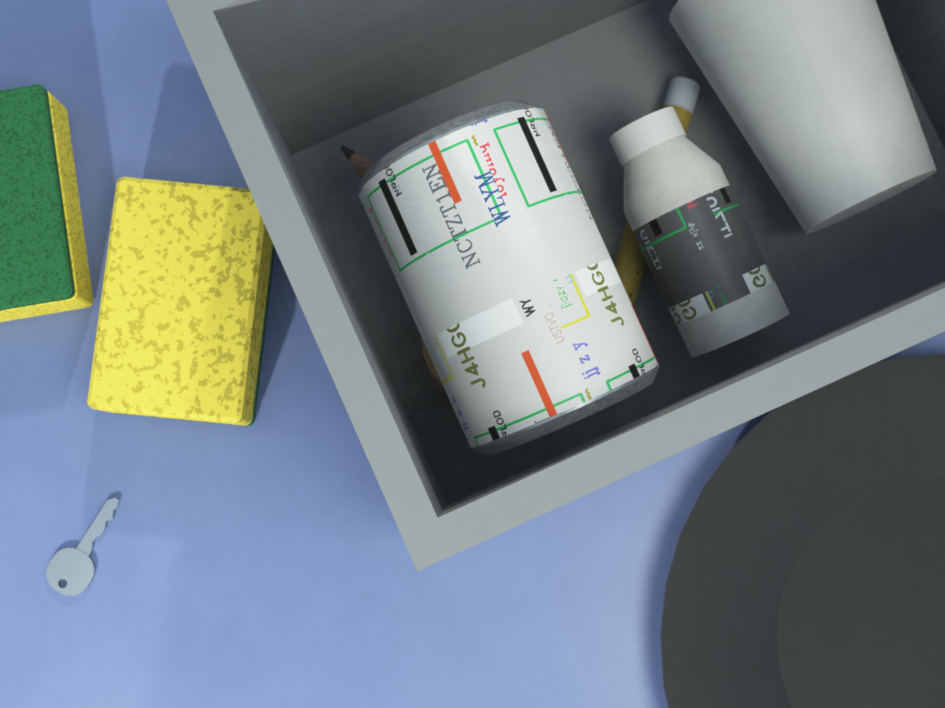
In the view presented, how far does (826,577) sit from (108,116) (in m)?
0.388

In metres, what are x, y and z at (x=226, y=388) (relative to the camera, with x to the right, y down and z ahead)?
(-0.104, 0.014, 0.497)

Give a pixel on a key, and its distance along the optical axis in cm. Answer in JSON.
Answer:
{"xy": [79, 557], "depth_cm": 52.1}

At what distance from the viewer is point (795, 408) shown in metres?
0.514

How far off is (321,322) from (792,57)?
0.232 metres

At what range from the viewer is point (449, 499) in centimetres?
52.4

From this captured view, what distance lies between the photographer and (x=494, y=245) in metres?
0.391

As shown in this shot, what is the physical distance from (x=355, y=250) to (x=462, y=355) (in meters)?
0.151

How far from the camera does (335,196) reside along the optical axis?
21.20 inches

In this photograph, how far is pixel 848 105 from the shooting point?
468 millimetres

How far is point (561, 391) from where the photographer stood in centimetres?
39.0

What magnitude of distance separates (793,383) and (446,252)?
0.121 m

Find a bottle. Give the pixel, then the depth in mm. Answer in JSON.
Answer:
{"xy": [694, 235], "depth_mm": 481}

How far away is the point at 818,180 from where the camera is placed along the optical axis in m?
0.478

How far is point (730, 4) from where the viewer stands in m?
0.476

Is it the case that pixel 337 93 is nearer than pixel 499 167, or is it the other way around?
pixel 499 167

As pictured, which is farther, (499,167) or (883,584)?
(883,584)

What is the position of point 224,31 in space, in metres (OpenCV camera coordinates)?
(-0.083, -0.108, 0.392)
